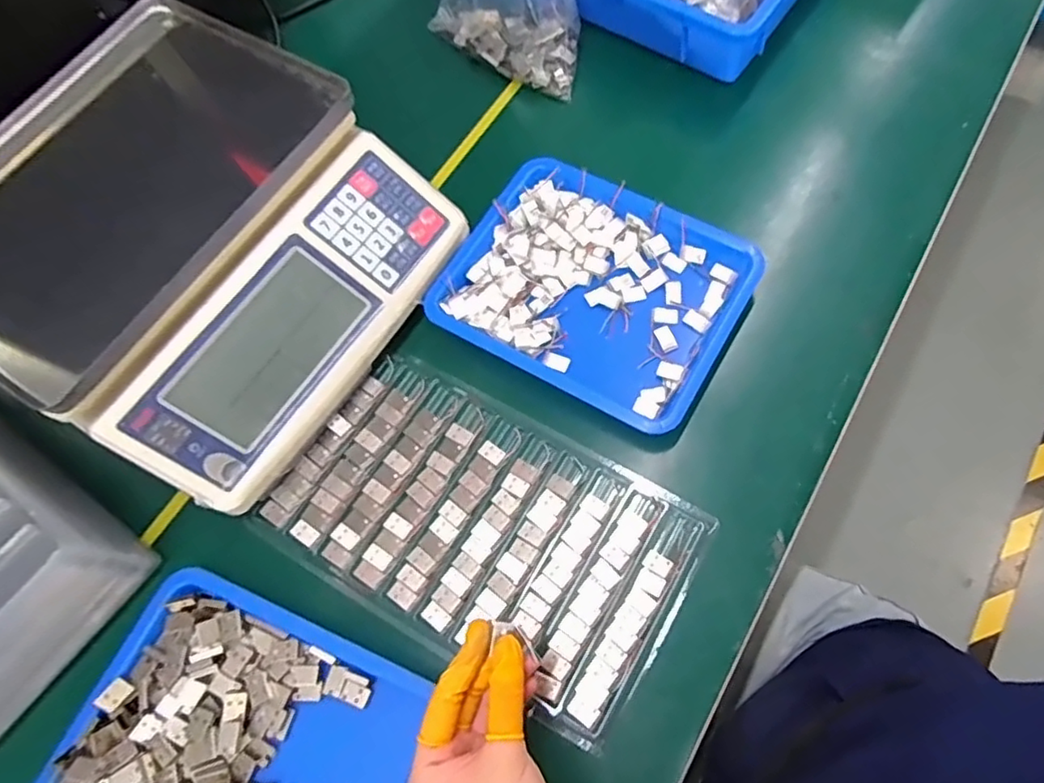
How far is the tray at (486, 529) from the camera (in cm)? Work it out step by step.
Edges: (334, 414), (660, 643)
Actual span ≈ 27.6 cm
Span in the image = sqrt((660 - 334)^2 + (643 - 414)^2) = 398 px
Focal length ≈ 610 px
Depth = focal length * actual span / span in the image = 610 * 27.6 / 398 = 42.3 cm
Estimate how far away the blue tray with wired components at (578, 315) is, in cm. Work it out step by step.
Edges: (478, 222), (724, 350)
Actual span ≈ 21.4 cm
Span in the image = sqrt((724 - 478)^2 + (350 - 222)^2) = 277 px
Depth = focal length * actual span / span in the image = 610 * 21.4 / 277 = 47.1 cm
